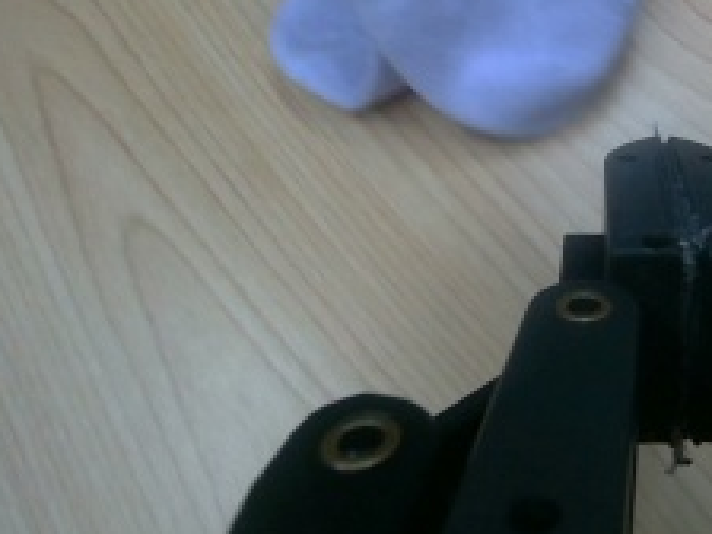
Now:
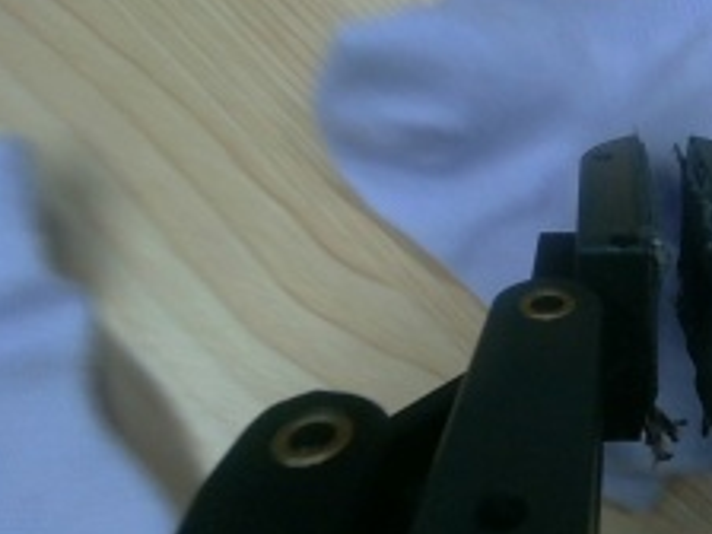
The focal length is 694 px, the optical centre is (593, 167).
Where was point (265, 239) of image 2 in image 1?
[653, 5]
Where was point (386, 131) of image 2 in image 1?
out of view
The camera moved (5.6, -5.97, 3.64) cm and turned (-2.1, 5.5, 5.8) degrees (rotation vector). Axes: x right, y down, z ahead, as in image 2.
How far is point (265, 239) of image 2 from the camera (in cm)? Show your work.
Match in image 1: (653, 5)
Lens distortion: small
Corrected for the turn = (653, 5) rotated by (2.1, -5.5, -5.8) degrees = (569, -24)
Shift in x = 569 − 265 = 304 px
Pixels from centre = 569 − 593 = -24 px
Depth = (focal length × move right − pixels from centre × move ahead) ÷ shift = (694 × 5.6 − (-24) × 3.64) ÷ 304 = (3886.4 − (-87.36)) ÷ 304 = 3973.76 ÷ 304 = 13.1 cm
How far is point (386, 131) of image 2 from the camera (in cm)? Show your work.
Match in image 1: out of view, so can't triangulate
Depth ≈ 12.6 cm
